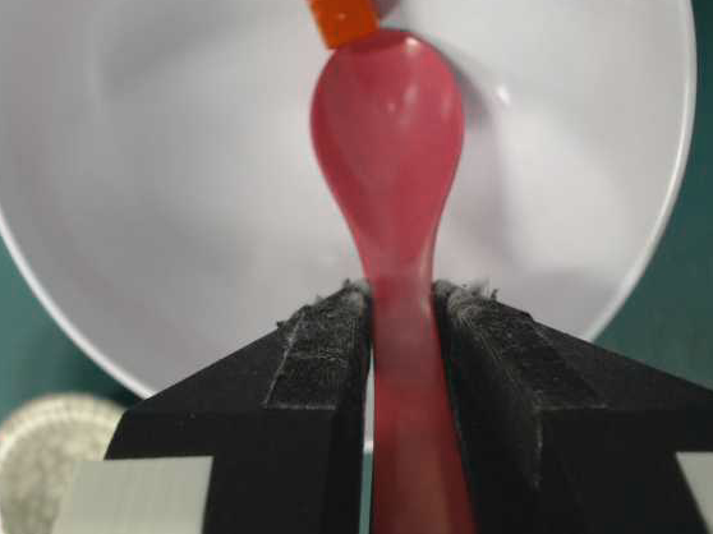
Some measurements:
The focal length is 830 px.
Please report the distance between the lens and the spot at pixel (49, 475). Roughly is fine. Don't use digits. two hundred fifty-nine millimetres
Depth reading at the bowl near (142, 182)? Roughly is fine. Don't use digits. two hundred fifteen millimetres
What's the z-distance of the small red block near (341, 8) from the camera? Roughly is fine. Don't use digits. one hundred ninety-eight millimetres
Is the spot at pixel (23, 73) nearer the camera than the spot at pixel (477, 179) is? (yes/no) yes
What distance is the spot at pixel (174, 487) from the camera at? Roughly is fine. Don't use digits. seventy-six millimetres
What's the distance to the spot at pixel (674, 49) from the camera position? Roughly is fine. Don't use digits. one hundred sixty-seven millimetres
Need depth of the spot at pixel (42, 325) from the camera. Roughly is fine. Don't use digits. two hundred sixty-four millimetres
